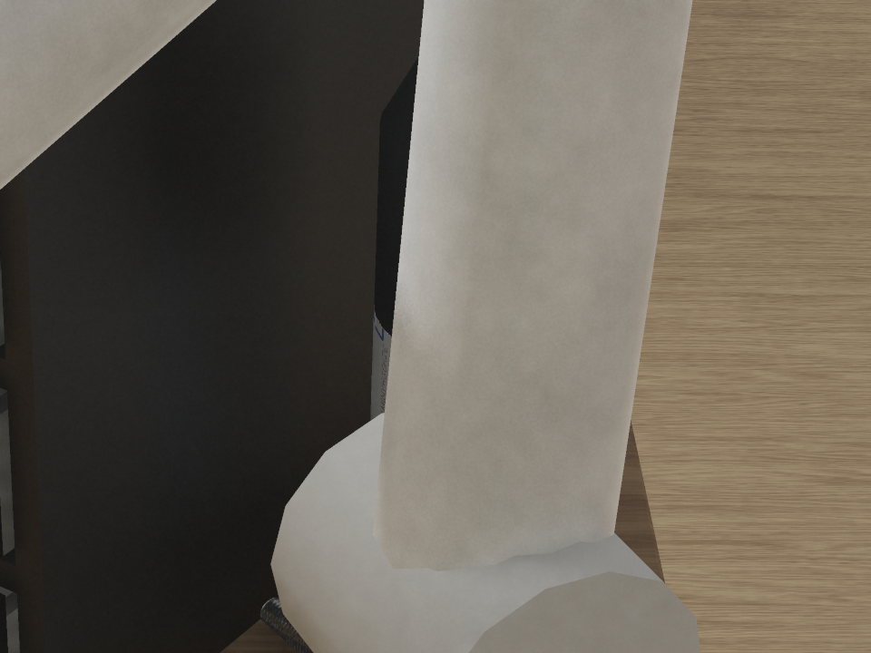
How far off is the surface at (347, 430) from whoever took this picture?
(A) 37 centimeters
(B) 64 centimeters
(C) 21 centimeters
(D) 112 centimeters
D

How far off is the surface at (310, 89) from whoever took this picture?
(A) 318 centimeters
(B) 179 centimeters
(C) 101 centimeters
C

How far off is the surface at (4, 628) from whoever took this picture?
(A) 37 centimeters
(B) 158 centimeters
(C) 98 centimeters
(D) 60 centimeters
C

